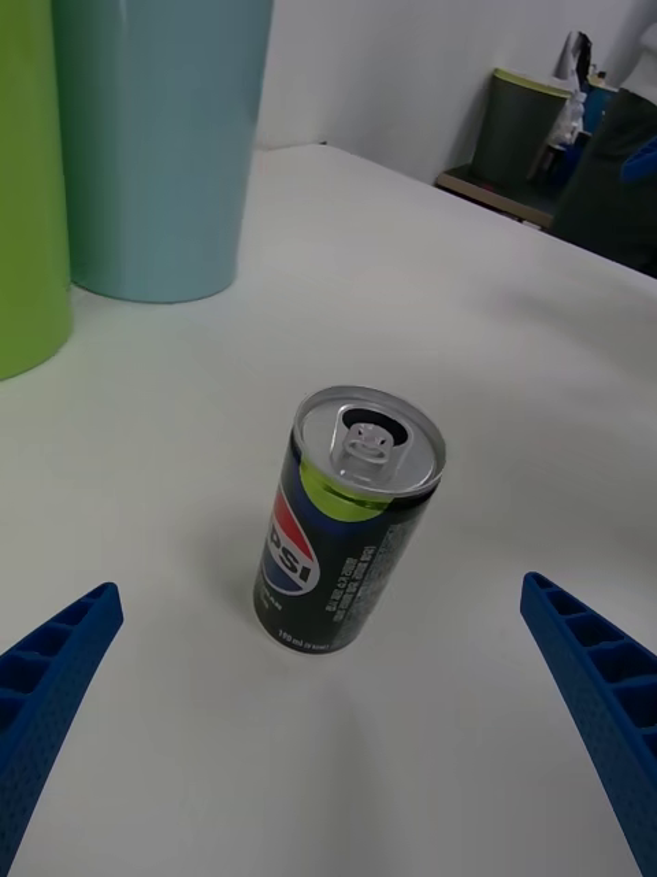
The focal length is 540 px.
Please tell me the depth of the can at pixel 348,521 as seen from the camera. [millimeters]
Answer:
Around 168mm.
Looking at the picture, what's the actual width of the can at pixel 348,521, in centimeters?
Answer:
Around 4.8cm.
